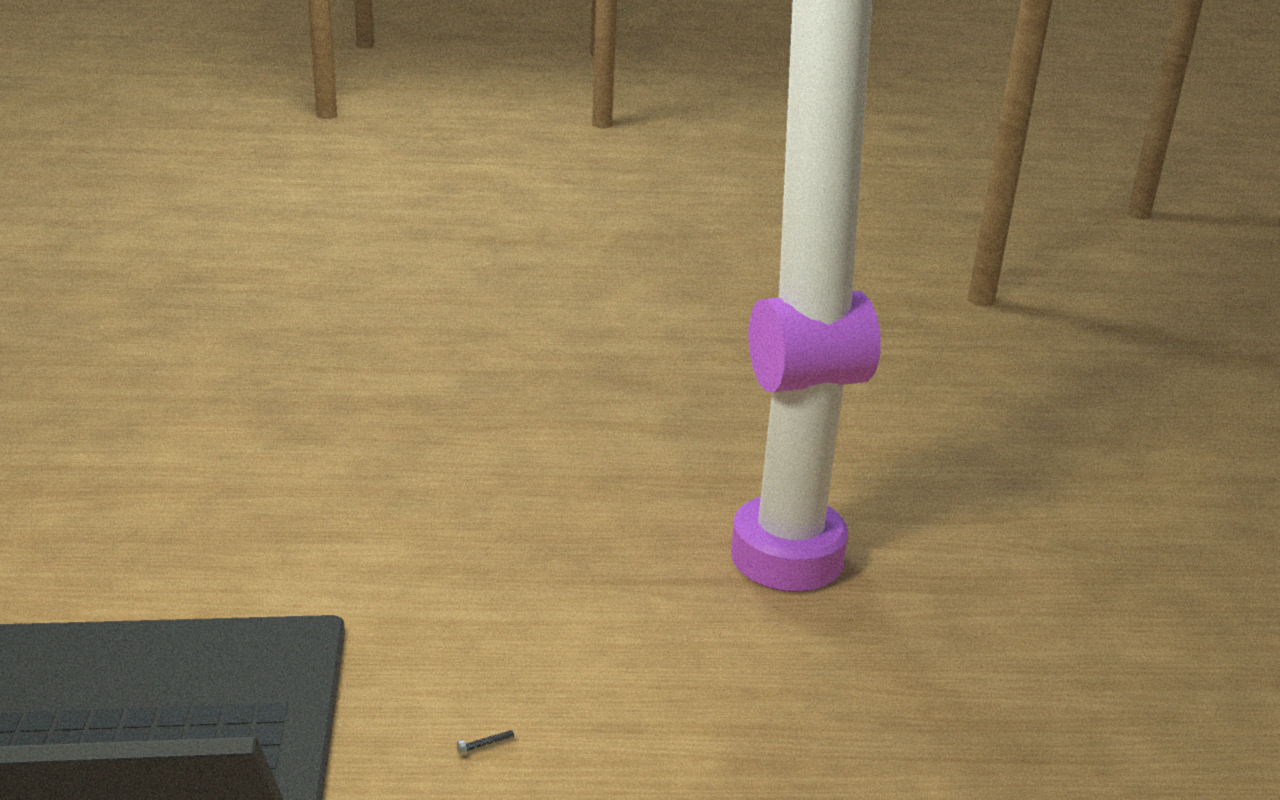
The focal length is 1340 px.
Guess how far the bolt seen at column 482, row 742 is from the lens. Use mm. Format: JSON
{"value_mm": 792}
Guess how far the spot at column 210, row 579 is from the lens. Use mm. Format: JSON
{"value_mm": 927}
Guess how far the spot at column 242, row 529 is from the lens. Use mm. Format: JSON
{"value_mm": 981}
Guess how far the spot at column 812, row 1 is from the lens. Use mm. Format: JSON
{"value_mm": 794}
